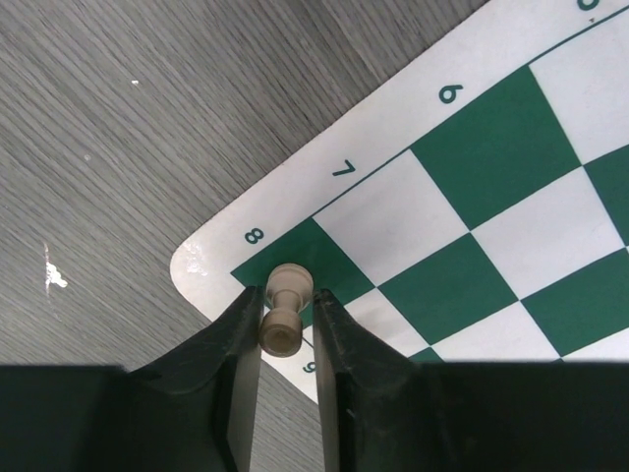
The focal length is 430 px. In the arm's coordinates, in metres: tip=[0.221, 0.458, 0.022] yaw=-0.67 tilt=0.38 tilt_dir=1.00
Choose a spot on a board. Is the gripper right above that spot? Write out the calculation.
Board: at (493, 208)
Where the gripper would land: (285, 292)
Error right in the picture: about 0.067 m
Error up in the picture: about 0.033 m
Picture right, in the arm's axes = (cos(yaw), sin(yaw)) = (cos(-0.67), sin(-0.67)) = (0.784, -0.621)
Picture up, in the arm's axes = (-sin(yaw), cos(yaw)) = (0.621, 0.784)
Move = error right * picture right + error up * picture up = 0.067 * (0.784, -0.621) + 0.033 * (0.621, 0.784) = (0.073, -0.016) m
New position = tip + move = (0.221, 0.458) + (0.073, -0.016) = (0.294, 0.442) m
Distance to move = sqrt(0.073^2 + (-0.016)^2) = 0.075 m
Lined up (within 0.02 m)? 0.075 >= 0.02, so no
